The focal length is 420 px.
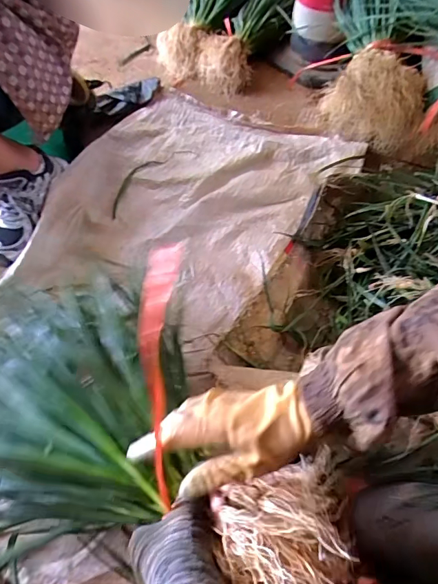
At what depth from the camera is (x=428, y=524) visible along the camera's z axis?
510 mm

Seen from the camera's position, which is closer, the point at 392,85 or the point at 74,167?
the point at 392,85

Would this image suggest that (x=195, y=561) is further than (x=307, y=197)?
No

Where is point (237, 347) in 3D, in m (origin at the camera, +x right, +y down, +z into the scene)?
(0.030, 0.086, 0.663)

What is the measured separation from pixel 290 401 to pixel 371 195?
555mm

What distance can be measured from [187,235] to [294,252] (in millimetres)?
230

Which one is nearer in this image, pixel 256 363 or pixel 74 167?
pixel 256 363

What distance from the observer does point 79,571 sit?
22.10 inches

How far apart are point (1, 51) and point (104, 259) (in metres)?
0.36

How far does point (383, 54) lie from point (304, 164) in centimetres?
25.3

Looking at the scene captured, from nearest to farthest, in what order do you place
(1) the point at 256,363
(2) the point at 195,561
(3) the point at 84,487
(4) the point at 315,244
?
1. (2) the point at 195,561
2. (3) the point at 84,487
3. (1) the point at 256,363
4. (4) the point at 315,244

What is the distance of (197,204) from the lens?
0.85 metres

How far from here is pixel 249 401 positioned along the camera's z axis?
36.9 cm

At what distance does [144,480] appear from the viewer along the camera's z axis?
0.44 meters

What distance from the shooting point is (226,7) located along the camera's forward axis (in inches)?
39.19

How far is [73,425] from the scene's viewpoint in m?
0.46

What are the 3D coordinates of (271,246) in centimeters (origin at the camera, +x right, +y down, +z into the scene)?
(10.3, -8.8, 79.5)

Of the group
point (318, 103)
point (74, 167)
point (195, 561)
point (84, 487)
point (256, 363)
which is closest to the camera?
point (195, 561)

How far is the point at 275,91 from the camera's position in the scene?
99.0cm

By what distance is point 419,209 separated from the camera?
0.67m

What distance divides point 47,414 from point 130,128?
0.70m

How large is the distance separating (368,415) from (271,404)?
7.9 cm

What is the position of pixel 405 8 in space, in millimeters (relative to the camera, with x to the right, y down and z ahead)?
(353, -536, 734)
